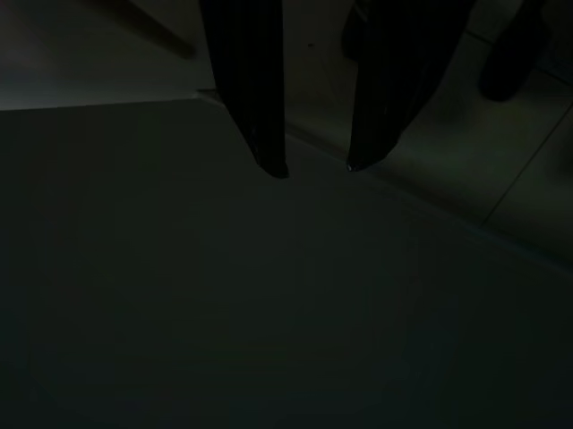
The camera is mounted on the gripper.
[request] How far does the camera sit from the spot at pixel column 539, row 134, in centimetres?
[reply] 59.2
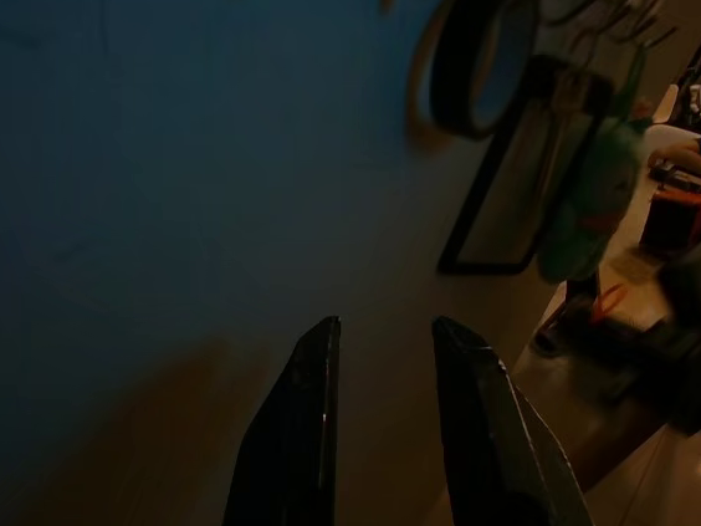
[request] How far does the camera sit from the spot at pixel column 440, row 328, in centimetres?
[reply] 10.3
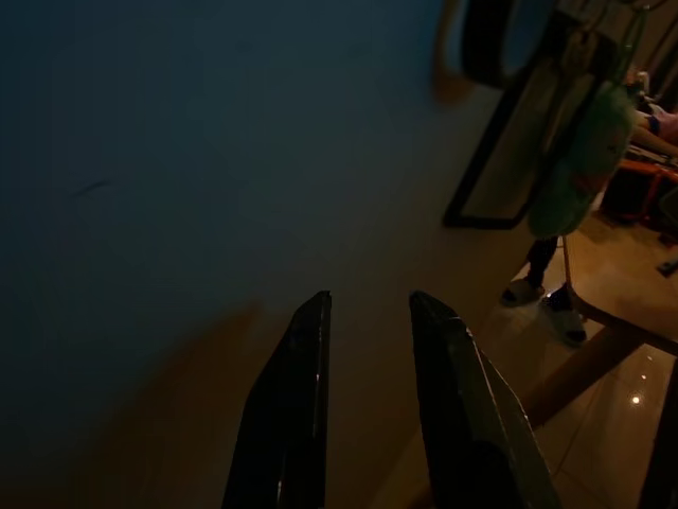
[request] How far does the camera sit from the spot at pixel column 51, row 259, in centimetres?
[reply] 8.0
